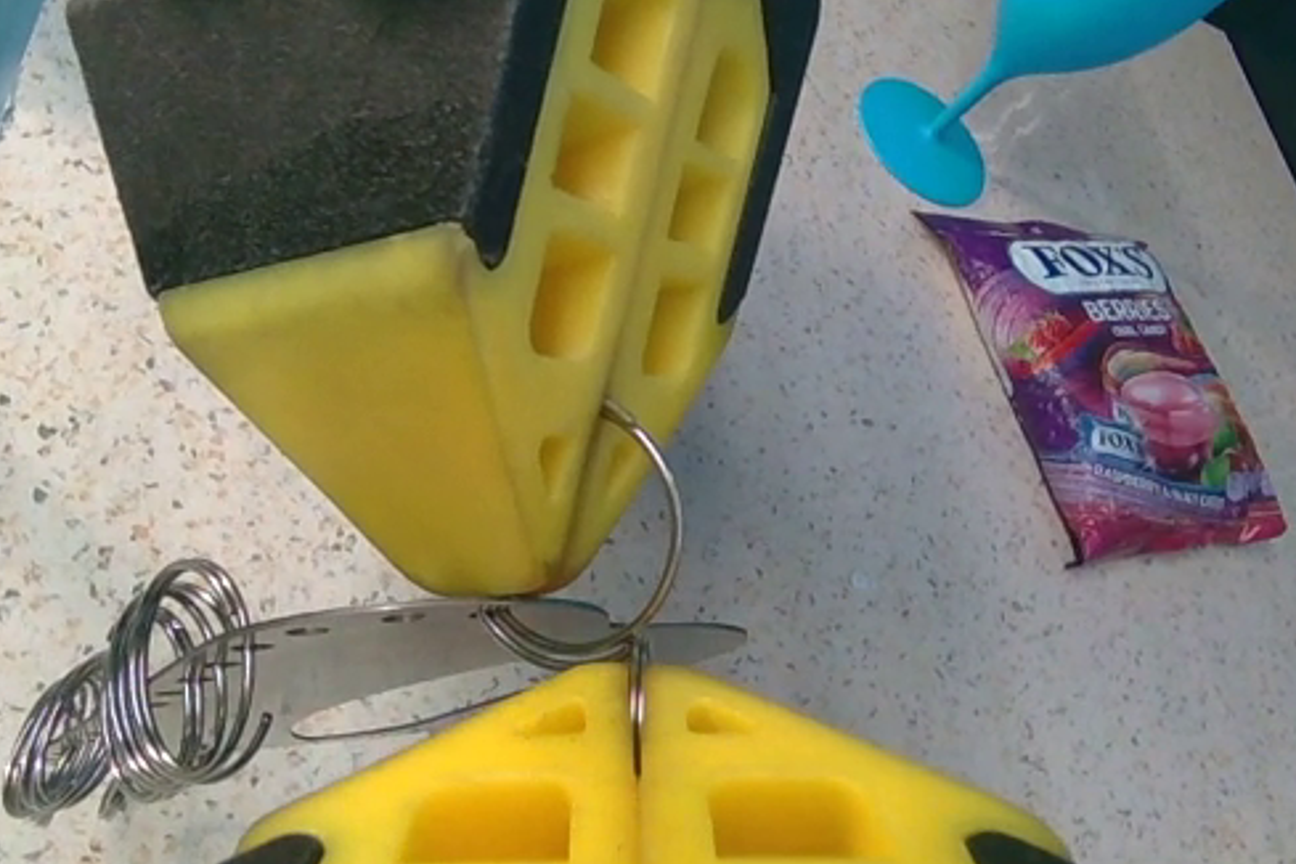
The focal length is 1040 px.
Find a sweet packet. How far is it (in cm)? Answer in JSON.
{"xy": [1140, 443], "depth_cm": 41.1}
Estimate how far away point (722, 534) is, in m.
0.332
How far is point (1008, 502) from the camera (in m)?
0.401
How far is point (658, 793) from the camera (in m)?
0.068
